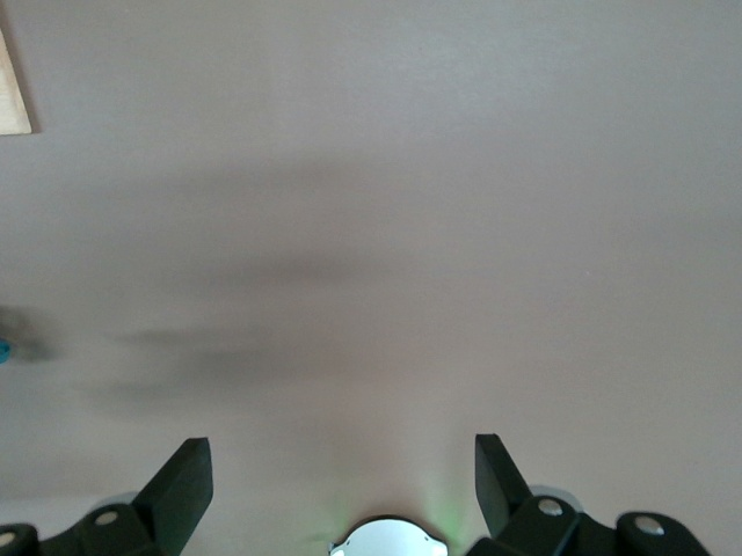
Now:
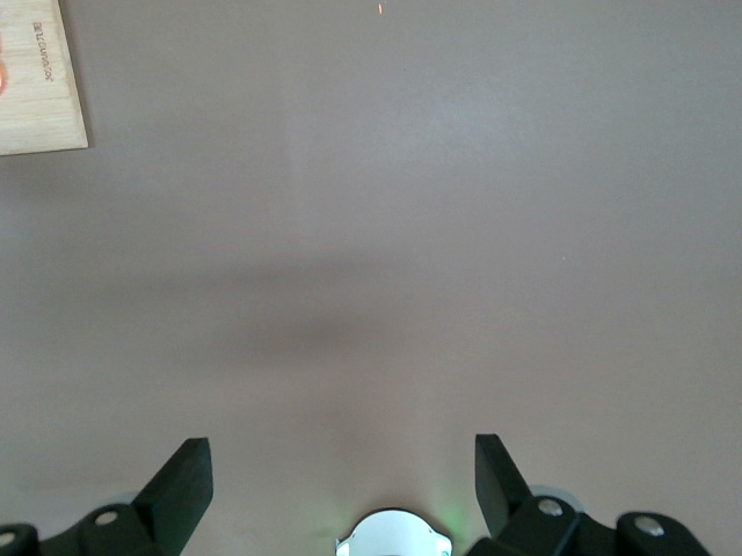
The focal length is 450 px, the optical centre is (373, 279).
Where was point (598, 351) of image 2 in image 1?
[612, 367]
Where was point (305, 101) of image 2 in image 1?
[296, 85]
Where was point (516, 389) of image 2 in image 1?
[522, 404]
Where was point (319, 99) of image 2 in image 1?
[313, 82]
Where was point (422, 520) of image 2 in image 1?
[418, 527]
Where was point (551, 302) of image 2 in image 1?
[567, 318]
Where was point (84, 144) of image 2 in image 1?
[26, 129]
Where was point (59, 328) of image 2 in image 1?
[19, 338]
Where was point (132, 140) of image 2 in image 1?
[87, 127]
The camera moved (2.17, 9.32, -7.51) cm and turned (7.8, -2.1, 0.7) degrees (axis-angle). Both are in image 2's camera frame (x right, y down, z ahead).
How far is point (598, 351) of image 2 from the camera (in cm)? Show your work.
Match in image 1: (612, 367)
Lens distortion: small
Without the rotation = (612, 367) rotated by (-7.8, 2.1, -0.7) degrees = (645, 432)
Disparity in y = 432 - 351 = 81 px
Pixels from centre = 432 - 279 = 153 px
Depth = (focal length * move down - pixels from centre * move ahead) / disparity = (450 * 9.32 - 153 * (-7.51)) / 81 = (4194 - (-1149.03)) / 81 = 5343.03 / 81 = 66.0 cm
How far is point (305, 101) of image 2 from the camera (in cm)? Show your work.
Match in image 1: (296, 85)
Lens distortion: small
Without the rotation = (296, 85) rotated by (-7.8, 2.1, -0.7) degrees = (314, 156)
Disparity in y = 156 - 101 = 55 px
Pixels from centre = 156 - 279 = -123 px
Depth = (focal length * move down - pixels from centre * move ahead) / disparity = (450 * 9.32 - (-123) * (-7.51)) / 55 = (4194 - 923.73) / 55 = 3270.27 / 55 = 59.5 cm
